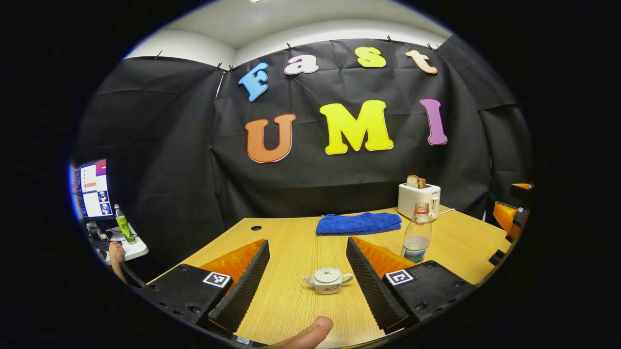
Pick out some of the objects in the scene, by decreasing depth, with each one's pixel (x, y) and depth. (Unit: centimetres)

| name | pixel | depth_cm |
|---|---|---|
| blue letter | [251, 81] | 80.3 |
| orange letter | [256, 151] | 78.8 |
| yellow letter | [370, 120] | 65.8 |
| white toaster | [408, 196] | 55.5 |
| blue towel | [367, 223] | 54.6 |
| white teapot | [328, 280] | 22.6 |
| clear plastic bottle | [417, 239] | 20.6 |

